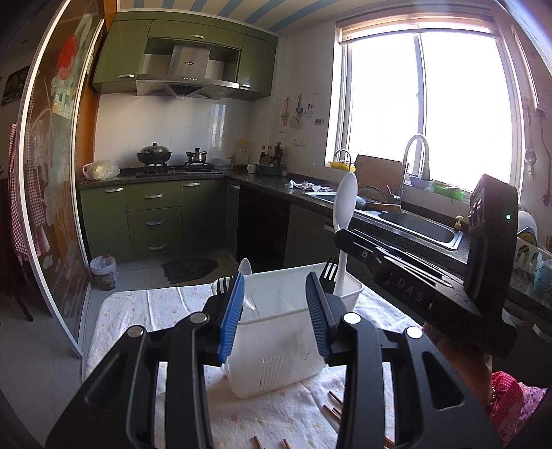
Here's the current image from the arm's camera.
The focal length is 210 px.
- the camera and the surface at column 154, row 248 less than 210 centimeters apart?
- Yes.
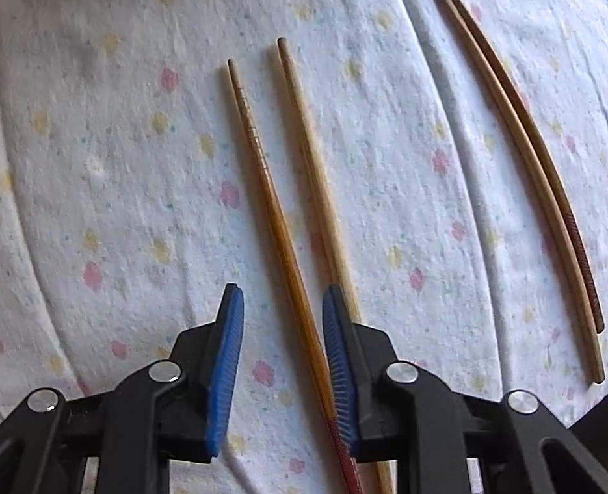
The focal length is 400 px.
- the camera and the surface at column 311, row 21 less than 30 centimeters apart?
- Yes.
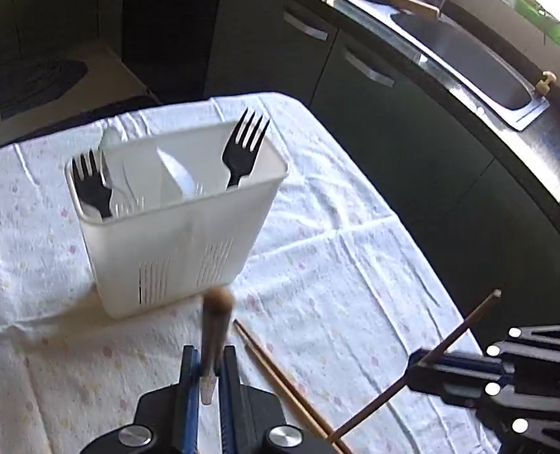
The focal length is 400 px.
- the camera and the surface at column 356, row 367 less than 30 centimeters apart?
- No.
